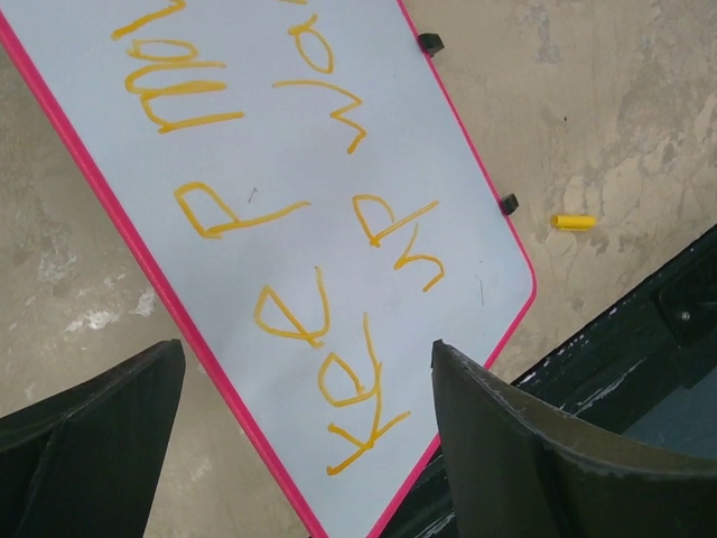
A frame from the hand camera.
The point at 447,157 is at a depth of 38 cm.
In this image, the depth of the point at 455,120 is roughly 40 cm.
The camera is separated from the point at 589,266 by 49 cm.
